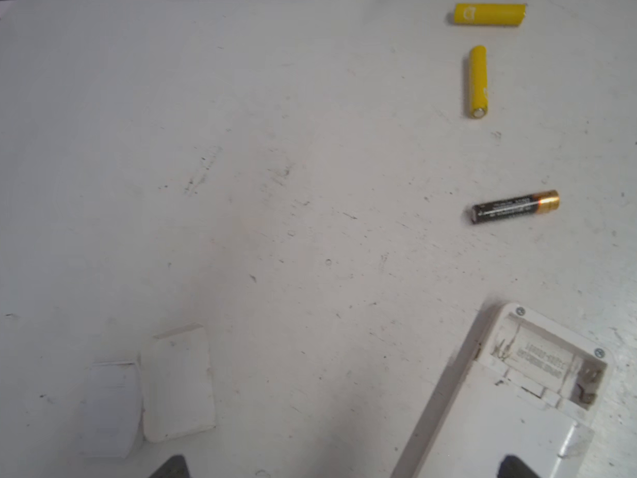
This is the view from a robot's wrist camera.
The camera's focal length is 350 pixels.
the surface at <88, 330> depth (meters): 0.221
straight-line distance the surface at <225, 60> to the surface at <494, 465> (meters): 0.295
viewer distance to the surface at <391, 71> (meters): 0.239
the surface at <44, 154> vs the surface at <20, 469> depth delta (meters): 0.088
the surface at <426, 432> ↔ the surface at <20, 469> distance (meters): 0.232
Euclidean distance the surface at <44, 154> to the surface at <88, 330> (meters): 0.148
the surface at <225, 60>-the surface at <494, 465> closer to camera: surface at <494, 465>
